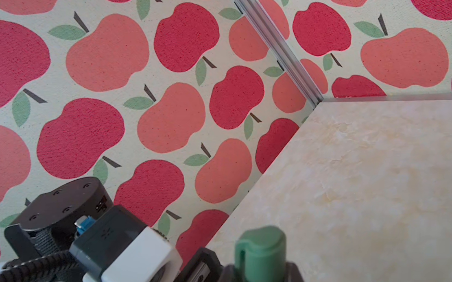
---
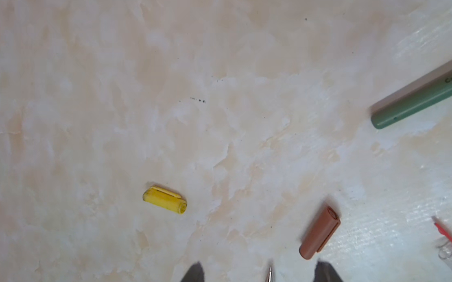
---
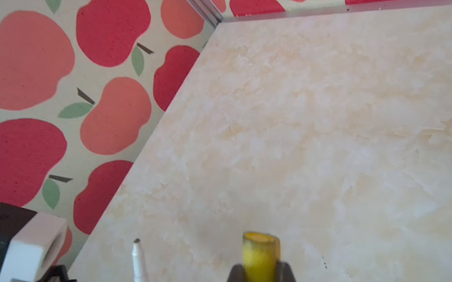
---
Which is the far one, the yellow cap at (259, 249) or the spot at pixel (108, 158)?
The spot at pixel (108, 158)
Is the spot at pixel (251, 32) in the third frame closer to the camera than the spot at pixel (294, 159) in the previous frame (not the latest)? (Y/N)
N
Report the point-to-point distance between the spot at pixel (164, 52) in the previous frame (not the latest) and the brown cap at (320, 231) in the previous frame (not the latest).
17.9 cm
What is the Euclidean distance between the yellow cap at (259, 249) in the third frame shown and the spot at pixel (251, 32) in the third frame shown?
58.8 cm
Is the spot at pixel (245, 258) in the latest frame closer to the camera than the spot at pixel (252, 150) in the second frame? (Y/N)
Y
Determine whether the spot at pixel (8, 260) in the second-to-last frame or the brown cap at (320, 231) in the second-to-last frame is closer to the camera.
The brown cap at (320, 231) in the second-to-last frame
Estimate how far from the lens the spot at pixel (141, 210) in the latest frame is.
58.6 cm
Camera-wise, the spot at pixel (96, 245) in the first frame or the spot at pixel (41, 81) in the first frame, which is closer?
The spot at pixel (96, 245) in the first frame
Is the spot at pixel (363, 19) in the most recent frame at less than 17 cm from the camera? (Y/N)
N
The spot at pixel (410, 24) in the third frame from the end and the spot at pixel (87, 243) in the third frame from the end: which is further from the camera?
The spot at pixel (410, 24) in the third frame from the end
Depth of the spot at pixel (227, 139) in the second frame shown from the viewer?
22.2 cm
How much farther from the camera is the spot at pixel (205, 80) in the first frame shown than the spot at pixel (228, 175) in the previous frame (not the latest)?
52.4 cm
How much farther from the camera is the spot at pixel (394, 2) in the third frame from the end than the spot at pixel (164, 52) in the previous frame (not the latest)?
21.8 cm
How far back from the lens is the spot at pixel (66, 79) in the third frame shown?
62.8 cm
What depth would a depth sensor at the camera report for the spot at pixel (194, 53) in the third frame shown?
79.2 cm
